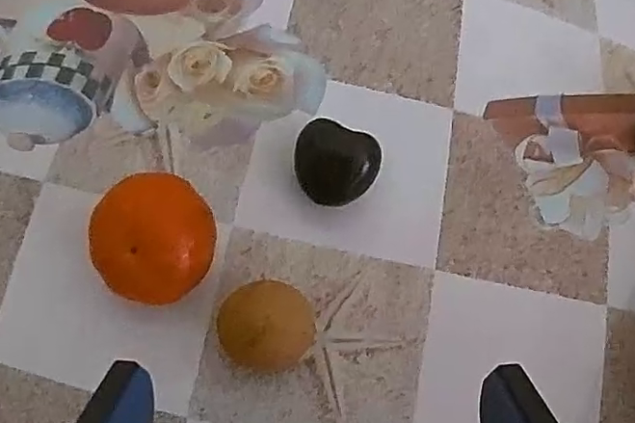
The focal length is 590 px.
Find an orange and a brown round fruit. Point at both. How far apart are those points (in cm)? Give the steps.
Orange: pixel (153, 227), depth: about 15.4 cm
Brown round fruit: pixel (265, 324), depth: about 15.7 cm
Difference across the image: about 3.9 cm
Depth difference = 15.7 - 15.4 = 0.3 cm
Distance = sqrt(difference across the image^2 + depth difference^2) = sqrt(3.9^2 + 0.3^2) = 3.9 cm
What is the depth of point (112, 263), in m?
0.154
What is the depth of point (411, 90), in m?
0.212
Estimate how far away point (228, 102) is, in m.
0.202
